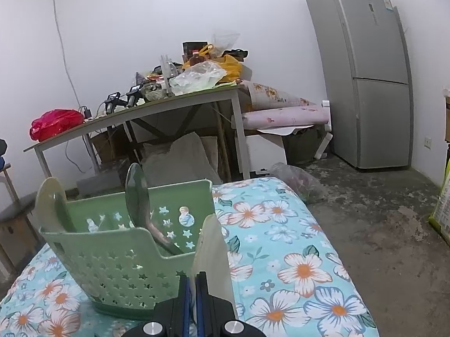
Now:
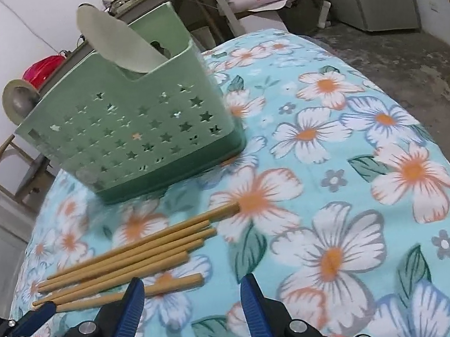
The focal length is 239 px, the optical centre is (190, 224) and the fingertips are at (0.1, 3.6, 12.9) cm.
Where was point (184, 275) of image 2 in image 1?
out of view
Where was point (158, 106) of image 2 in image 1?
[174, 276]
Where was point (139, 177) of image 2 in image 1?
[137, 309]
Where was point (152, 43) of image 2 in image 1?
[181, 208]
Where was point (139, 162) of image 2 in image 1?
[141, 300]
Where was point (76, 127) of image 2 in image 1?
[100, 263]
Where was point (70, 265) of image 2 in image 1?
out of view
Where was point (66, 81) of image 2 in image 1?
[108, 233]
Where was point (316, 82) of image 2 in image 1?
[297, 265]
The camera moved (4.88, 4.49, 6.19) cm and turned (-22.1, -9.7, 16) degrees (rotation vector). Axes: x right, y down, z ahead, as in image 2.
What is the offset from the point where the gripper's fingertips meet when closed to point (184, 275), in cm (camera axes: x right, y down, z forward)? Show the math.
Same point in image 1: out of view, so can't triangulate
Depth by eye ≈ 16.1 cm
Right of the camera = (x - centre x) * depth / focal length = (184 - 190) * 16.1 / 239 = -0.4 cm
Down from the camera = (y - centre y) * depth / focal length = (275 - 224) * 16.1 / 239 = 3.4 cm
Offset = (right, down, depth) - fingertips = (-0.4, 3.4, 16.1) - (0.1, 3.6, 12.9) = (-0.5, -0.2, 3.2) cm
Would closing now pinch that exact spot? no
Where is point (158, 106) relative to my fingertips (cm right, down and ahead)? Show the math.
Same point in image 1: (174, 276)
Lens distortion: too large to triangulate
Depth by eye ≈ 16.1 cm
Right of the camera ≈ -2.4 cm
Down from the camera ≈ -8.7 cm
Offset = (right, down, depth) - fingertips = (-2.4, -8.7, 16.1) - (0.1, 3.6, 12.9) = (-2.5, -12.3, 3.2) cm
Would closing now pinch that exact spot? no
